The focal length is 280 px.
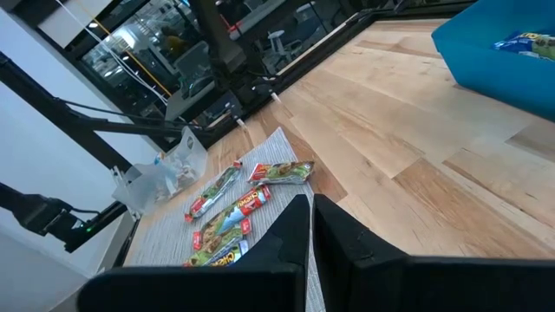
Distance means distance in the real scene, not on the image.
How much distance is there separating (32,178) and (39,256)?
536 millimetres

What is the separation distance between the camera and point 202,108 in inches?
36.13

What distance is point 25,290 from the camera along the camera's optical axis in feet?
5.75

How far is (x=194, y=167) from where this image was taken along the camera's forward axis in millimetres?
591

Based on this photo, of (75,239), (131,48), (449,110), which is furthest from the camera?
(131,48)

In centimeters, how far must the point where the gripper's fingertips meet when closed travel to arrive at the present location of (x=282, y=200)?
25.9

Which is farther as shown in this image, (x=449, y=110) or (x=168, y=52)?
(x=168, y=52)

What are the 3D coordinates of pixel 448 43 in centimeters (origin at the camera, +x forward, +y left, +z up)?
(28.7, -17.5, 11.7)

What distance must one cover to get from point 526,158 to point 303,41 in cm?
235.8

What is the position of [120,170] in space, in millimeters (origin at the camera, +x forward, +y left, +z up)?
(629, 352, -29)

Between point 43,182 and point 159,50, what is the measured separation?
134.0cm

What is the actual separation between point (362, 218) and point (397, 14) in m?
0.51

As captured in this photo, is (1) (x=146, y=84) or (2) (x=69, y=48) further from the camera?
(1) (x=146, y=84)

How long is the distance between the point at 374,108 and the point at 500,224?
235 mm

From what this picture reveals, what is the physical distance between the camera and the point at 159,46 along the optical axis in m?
2.39

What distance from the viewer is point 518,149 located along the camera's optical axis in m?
0.23

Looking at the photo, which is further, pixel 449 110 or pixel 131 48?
pixel 131 48

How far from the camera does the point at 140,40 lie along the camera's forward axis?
2326 millimetres

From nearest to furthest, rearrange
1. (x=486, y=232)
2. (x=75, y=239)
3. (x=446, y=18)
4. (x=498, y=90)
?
(x=486, y=232) → (x=498, y=90) → (x=446, y=18) → (x=75, y=239)

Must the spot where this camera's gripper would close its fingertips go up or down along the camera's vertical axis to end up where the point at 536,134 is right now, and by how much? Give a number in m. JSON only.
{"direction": "up", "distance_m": 0.037}

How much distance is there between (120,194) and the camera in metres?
0.58

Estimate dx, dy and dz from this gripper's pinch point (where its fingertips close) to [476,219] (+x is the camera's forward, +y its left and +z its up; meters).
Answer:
(0.095, -0.134, -0.027)

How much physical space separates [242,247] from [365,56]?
0.43 meters

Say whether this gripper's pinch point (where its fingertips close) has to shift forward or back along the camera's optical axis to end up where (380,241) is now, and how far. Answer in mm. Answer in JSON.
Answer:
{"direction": "back", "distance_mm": 42}

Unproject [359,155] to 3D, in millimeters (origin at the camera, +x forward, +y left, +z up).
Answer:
(340, -98, 2)

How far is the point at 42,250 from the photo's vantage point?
1825 mm

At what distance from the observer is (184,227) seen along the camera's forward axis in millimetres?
473
